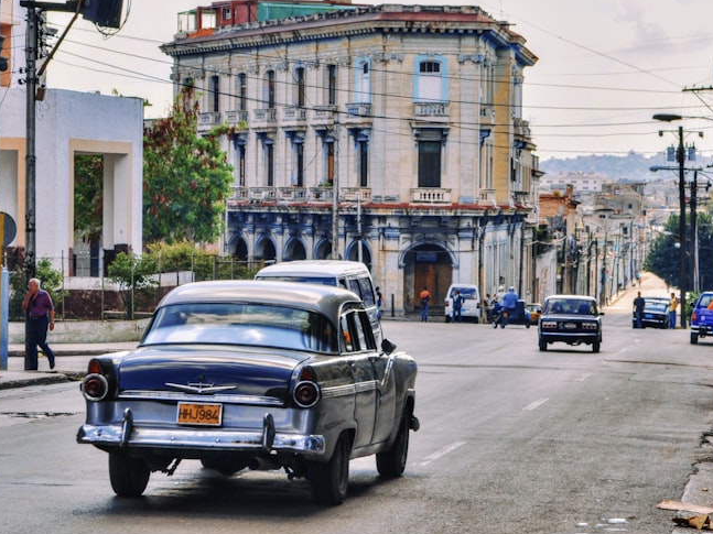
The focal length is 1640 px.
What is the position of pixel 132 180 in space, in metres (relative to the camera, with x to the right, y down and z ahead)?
(-7.42, -2.89, 54.26)

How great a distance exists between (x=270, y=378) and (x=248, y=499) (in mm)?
1612

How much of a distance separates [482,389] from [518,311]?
149 feet

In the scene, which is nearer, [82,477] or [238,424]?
[238,424]

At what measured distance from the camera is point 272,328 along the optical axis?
541 inches

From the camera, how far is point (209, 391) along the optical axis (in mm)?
12718

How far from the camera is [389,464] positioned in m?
15.7

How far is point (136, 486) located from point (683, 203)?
6950 centimetres

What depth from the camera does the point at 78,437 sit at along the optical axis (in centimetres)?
1303

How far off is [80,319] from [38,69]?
1052 cm

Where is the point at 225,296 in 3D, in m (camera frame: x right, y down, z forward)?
(-1.12, 0.25, 14.04)

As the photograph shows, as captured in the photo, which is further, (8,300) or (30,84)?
(8,300)

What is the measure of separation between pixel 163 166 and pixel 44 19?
145 ft

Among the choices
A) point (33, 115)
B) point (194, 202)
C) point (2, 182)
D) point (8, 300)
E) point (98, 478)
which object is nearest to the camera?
point (98, 478)

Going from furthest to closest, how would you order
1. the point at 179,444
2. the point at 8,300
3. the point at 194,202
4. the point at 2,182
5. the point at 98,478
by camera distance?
the point at 194,202 > the point at 2,182 > the point at 8,300 > the point at 98,478 > the point at 179,444

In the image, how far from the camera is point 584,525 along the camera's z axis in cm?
1323

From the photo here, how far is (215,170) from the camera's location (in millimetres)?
78217

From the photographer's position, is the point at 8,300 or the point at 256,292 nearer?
the point at 256,292

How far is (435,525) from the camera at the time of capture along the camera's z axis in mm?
12849

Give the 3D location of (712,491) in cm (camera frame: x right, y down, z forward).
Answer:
(340, 215, 1594)

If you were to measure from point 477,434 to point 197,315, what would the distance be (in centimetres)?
731

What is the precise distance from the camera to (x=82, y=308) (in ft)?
143

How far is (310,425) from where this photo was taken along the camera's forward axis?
12.8m
